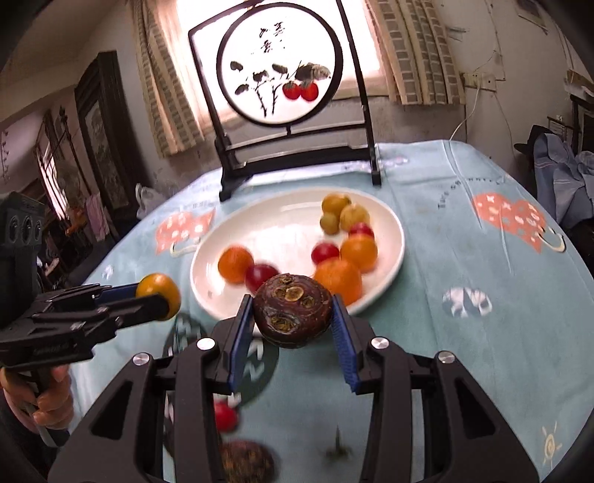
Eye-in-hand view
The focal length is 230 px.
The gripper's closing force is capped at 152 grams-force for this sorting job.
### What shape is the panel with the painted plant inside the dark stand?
The painted panel is round.

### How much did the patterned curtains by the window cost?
The photo can't show what the curtains cost.

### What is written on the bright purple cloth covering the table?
The cloth covering the table is not purple; it is a light blue-green.

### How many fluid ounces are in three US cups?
Three US cups hold 24 US fluid ounces.

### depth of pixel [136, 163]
131.0 centimetres

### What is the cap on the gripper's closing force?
152 grams-force

